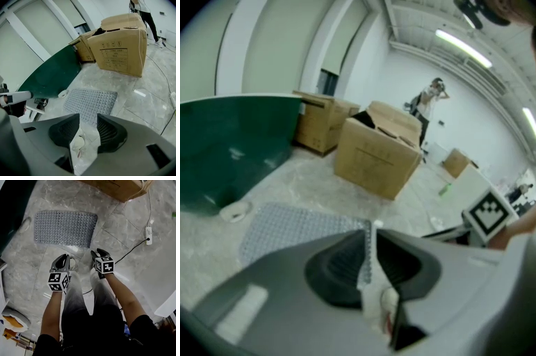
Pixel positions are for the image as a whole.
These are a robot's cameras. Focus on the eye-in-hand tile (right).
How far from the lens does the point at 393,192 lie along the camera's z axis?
30.47 inches

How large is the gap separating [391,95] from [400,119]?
2462 mm

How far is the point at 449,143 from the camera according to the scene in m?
2.395

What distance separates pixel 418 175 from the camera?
4.615 ft

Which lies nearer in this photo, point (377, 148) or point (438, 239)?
point (438, 239)

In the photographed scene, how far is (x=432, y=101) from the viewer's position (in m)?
1.183

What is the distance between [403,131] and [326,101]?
0.677m

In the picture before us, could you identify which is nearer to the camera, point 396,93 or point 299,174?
point 299,174

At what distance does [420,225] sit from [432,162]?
2323 millimetres

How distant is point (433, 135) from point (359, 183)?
3075 millimetres

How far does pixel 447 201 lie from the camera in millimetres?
1003

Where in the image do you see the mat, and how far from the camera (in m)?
[295,226], 0.479 m

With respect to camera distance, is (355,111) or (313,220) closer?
(313,220)

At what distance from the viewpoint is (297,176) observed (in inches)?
29.07

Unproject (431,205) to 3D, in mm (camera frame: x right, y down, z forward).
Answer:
(785, 292, 949)

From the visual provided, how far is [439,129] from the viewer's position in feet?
7.747

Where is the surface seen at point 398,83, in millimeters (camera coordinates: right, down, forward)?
(1040, -2639, 2195)

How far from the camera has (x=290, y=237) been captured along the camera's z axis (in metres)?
0.428
